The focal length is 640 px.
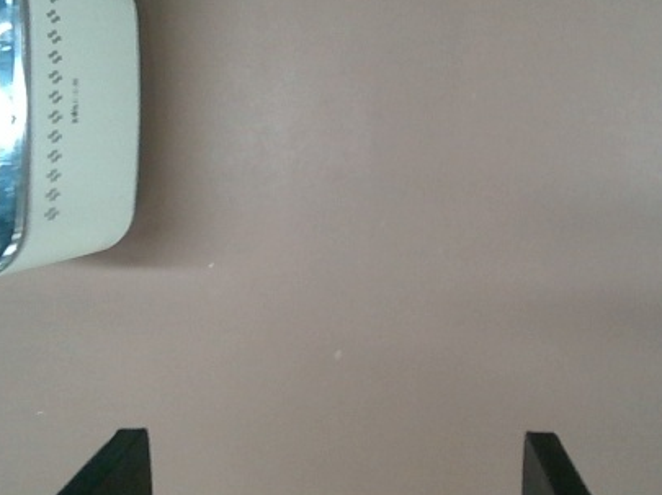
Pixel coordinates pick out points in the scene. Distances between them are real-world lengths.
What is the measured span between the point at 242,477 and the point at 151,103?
355mm

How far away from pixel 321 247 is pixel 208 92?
0.558 ft

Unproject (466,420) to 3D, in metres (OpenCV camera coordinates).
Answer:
(0.122, 0.155, 0.565)

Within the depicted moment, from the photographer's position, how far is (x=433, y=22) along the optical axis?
528 millimetres

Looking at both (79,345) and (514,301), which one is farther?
(79,345)

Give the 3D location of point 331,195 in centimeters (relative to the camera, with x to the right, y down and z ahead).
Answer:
(0.1, -4.6, 55.9)

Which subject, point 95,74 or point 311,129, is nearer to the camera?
point 95,74

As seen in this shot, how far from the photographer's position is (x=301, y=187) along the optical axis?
56.3 centimetres

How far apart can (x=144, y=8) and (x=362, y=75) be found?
203mm

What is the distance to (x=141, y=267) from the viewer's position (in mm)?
596

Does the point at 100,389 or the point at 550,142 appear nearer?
the point at 550,142

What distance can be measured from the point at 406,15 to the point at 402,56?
3.4cm

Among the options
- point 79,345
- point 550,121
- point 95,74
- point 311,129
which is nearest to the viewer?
point 95,74

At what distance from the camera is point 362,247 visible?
1.839 feet

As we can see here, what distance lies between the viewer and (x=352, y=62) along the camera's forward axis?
1.781 feet

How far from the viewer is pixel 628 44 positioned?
0.504 meters

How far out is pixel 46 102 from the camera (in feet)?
1.410

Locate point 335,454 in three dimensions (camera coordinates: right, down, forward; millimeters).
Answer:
(5, 191, 588)

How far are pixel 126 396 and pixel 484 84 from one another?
17.13 inches

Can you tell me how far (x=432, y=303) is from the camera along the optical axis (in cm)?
55.7

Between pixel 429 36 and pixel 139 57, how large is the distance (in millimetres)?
257

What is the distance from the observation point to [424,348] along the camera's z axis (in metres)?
0.563

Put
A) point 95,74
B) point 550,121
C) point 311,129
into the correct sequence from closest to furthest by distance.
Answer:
point 95,74 → point 550,121 → point 311,129
